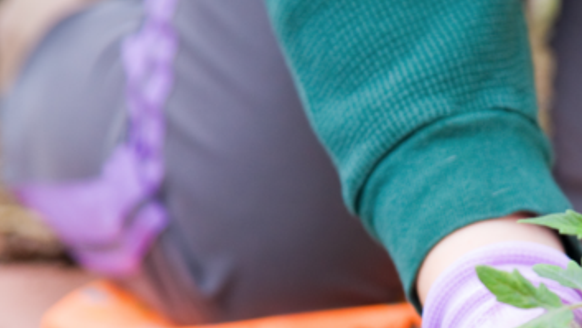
[request] distance from camera to the ribbed knit cuff near column 459, row 185?
[reply] Approximately 54.6 cm
